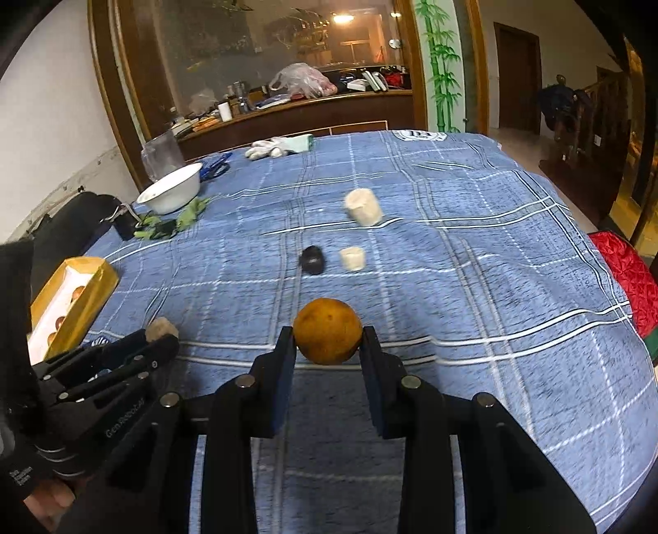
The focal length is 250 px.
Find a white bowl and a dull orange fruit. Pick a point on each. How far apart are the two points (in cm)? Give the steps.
White bowl: pixel (174, 189), depth ≈ 37.2 cm
Dull orange fruit: pixel (327, 330), depth ≈ 10.5 cm
Difference in the image plane ≈ 31.4 cm
Depth difference = 37.2 - 10.5 = 26.7 cm
Straight-line distance = √(difference in the image plane² + depth difference²) = √(31.4² + 26.7²) = 41.2 cm
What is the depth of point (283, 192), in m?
0.358
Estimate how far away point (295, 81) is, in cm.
73.1
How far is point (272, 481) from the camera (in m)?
0.103
